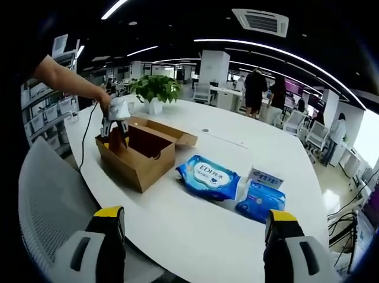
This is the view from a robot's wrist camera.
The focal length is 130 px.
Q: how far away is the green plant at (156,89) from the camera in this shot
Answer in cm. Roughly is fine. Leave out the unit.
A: 74
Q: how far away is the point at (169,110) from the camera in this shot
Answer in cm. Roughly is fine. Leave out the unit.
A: 98
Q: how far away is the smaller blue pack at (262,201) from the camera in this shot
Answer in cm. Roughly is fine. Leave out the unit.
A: 26
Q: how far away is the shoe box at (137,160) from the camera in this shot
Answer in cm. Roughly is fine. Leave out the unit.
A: 42
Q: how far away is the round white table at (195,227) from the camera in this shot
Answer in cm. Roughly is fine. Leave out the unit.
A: 25
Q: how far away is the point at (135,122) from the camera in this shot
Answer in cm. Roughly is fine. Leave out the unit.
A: 54
